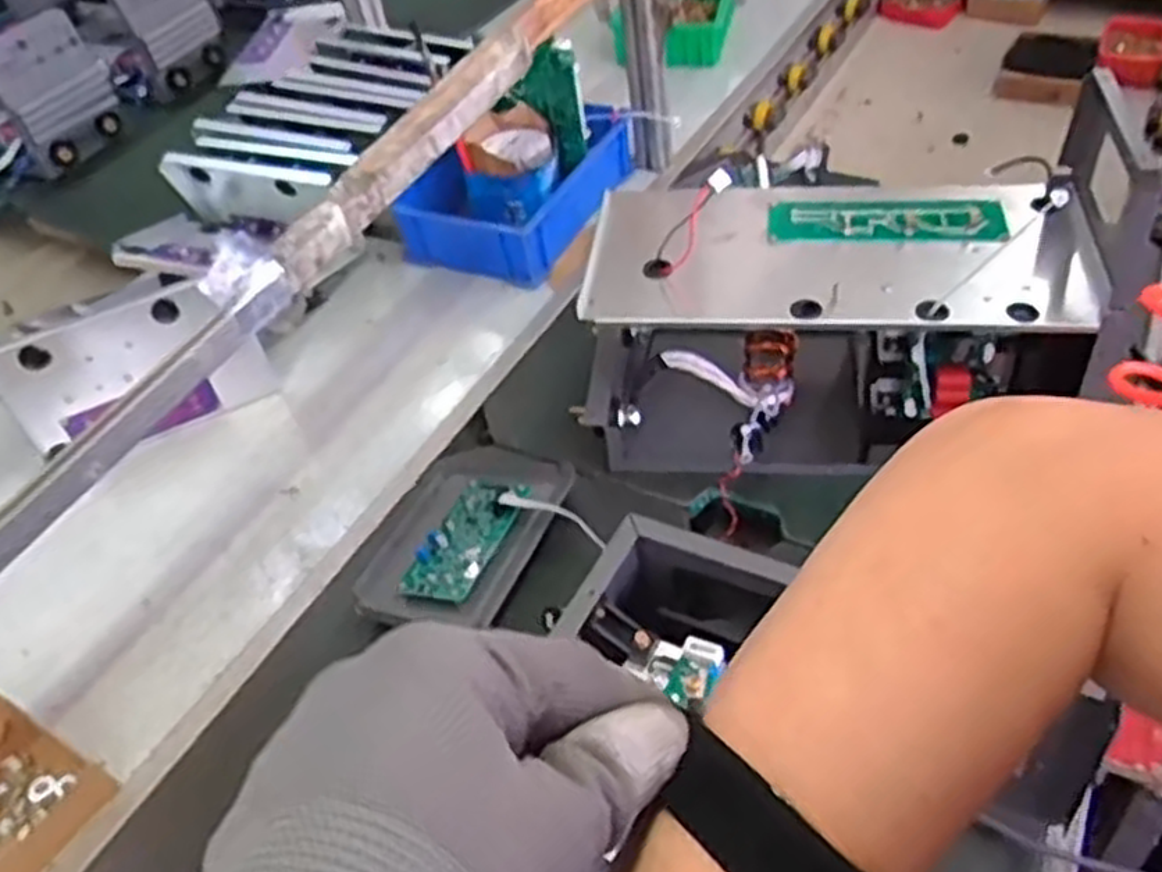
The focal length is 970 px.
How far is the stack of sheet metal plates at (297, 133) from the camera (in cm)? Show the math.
Opposite edges: (206, 226), (404, 30)
True span ≈ 37.7 cm
Span in the image = sqrt((404 - 206)^2 + (226 - 30)^2) = 279 px
Distance from the camera = focal length * true span / span in the image = 970 * 37.7 / 279 = 131.1 cm
